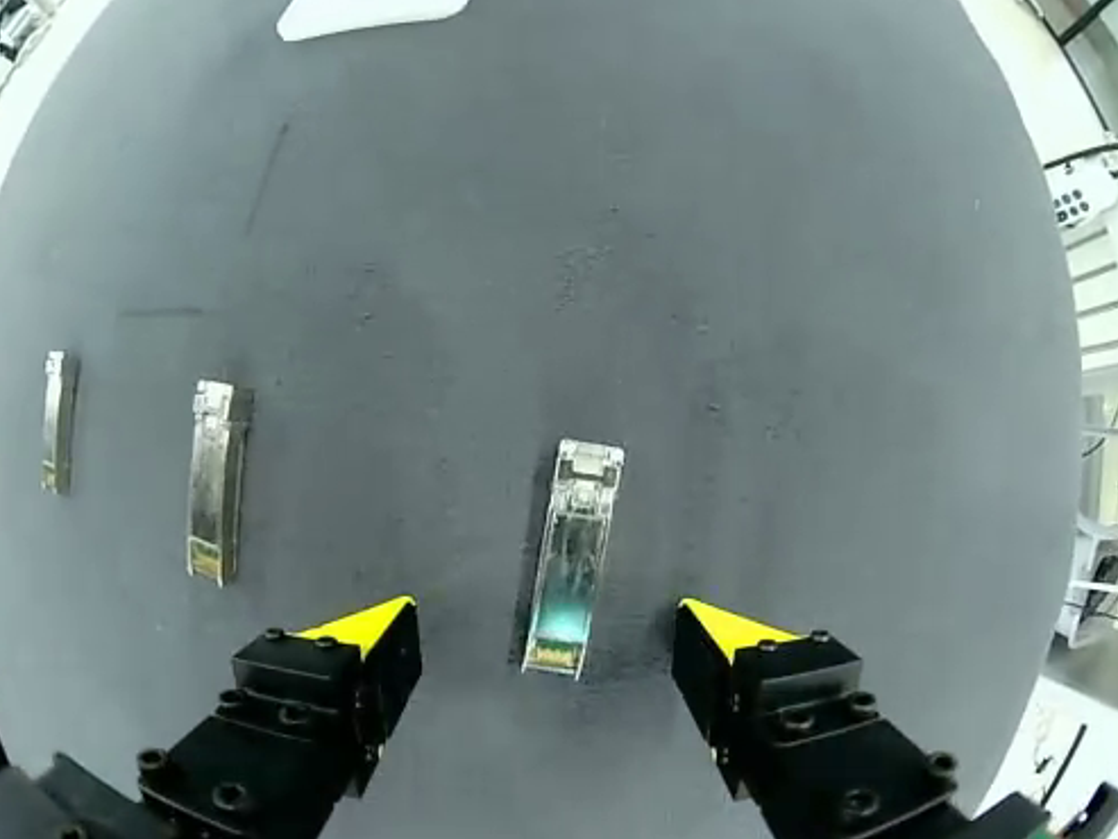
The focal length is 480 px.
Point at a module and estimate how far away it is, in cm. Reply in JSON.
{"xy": [574, 556], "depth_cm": 11.1}
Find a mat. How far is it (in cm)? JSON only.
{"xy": [783, 284], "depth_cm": 11.5}
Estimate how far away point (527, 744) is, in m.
0.11
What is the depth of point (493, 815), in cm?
10.7
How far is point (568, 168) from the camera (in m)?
0.12
